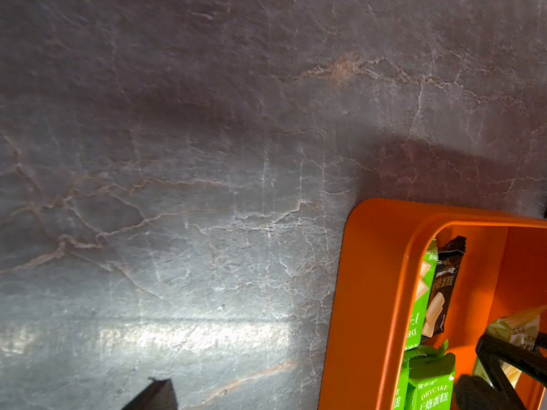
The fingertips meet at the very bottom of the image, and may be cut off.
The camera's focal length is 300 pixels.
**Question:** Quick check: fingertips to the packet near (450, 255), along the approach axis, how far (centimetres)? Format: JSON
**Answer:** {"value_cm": 11.6}

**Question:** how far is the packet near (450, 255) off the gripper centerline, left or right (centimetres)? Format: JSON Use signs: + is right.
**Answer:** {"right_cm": 9.5}

